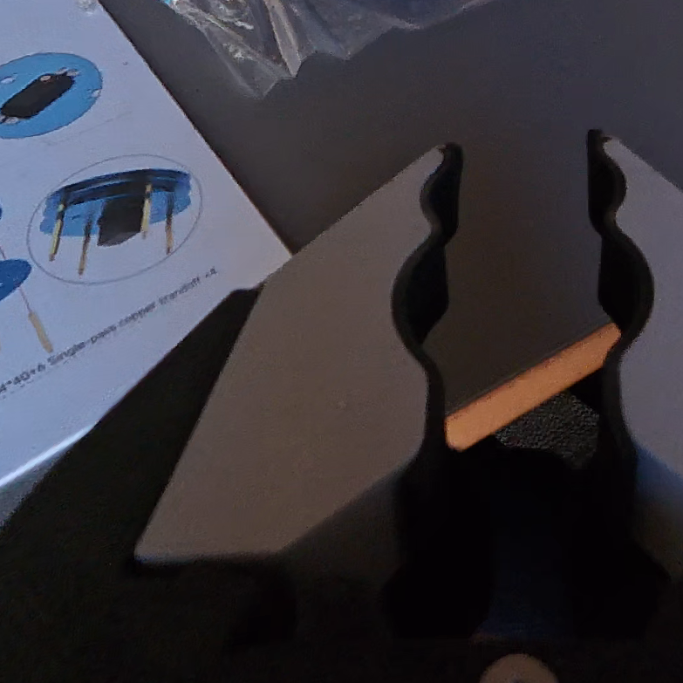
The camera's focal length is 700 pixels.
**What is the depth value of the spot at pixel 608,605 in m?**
About 0.286 metres

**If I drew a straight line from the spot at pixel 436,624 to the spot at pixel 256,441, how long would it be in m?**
About 0.176 metres

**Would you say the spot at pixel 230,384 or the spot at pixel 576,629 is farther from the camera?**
The spot at pixel 576,629

